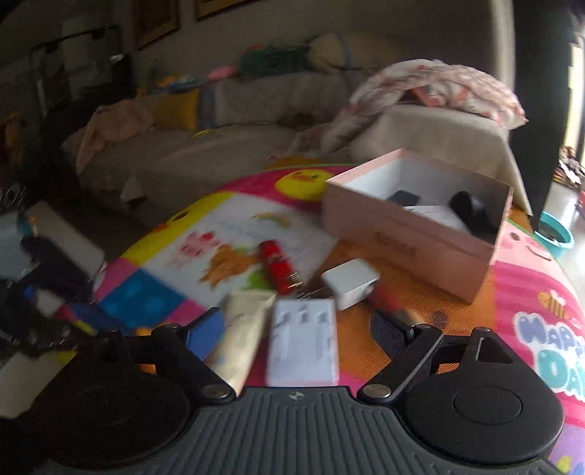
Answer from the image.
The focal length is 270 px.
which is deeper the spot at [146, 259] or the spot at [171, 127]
The spot at [171, 127], it's more distant.
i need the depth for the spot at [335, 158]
It's about 23.5 inches away.
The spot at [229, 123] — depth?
The spot at [229, 123] sits about 55.4 inches away.
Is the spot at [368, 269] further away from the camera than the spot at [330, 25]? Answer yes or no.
no
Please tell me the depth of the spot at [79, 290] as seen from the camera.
I'd estimate 6.6 inches.
